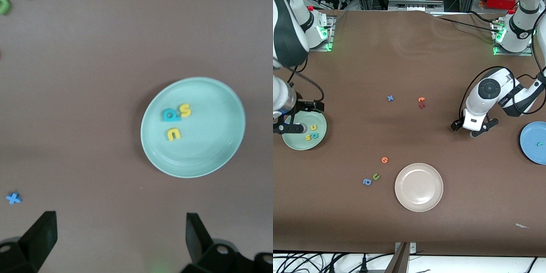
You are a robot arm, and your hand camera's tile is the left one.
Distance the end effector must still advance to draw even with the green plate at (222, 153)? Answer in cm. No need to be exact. Around 28cm to go.
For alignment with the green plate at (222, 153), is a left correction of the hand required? no
